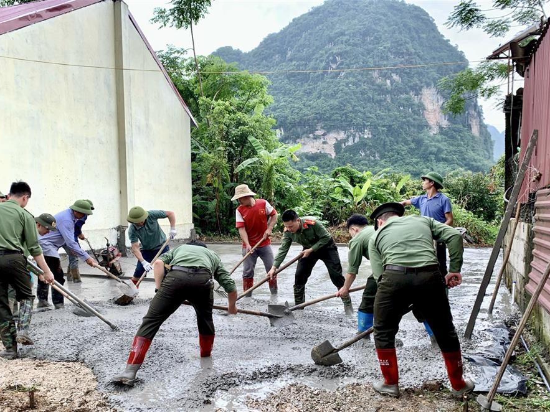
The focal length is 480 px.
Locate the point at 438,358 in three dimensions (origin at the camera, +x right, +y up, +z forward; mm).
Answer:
(1572, -1468, 4644)

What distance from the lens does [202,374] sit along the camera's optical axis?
4250 mm

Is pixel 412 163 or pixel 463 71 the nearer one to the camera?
pixel 463 71

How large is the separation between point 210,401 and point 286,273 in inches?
252

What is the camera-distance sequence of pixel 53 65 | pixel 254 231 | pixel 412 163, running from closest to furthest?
1. pixel 254 231
2. pixel 53 65
3. pixel 412 163

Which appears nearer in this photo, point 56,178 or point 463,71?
point 56,178

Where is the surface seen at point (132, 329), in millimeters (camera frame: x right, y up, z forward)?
(-1643, -1430, 5529)

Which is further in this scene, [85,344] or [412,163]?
[412,163]

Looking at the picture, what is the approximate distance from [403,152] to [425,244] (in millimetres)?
45280

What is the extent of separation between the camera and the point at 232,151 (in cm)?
1736

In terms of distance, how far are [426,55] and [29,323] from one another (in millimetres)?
72062

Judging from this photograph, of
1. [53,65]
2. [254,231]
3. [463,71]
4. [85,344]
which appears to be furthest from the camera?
[463,71]

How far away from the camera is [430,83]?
62.6 metres

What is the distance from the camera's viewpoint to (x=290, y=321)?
6.01 meters

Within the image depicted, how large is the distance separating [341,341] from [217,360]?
4.71 feet

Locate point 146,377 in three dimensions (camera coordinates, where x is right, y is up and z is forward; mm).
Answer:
(-1122, -1501, 4183)

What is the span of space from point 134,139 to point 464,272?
8956 mm

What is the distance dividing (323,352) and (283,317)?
1.59 m

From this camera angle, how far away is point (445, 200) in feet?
19.7

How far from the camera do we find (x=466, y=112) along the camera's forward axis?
6119cm

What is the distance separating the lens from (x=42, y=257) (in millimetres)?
5017

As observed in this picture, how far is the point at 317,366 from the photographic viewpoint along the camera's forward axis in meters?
4.47

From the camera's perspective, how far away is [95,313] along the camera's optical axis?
5536 mm
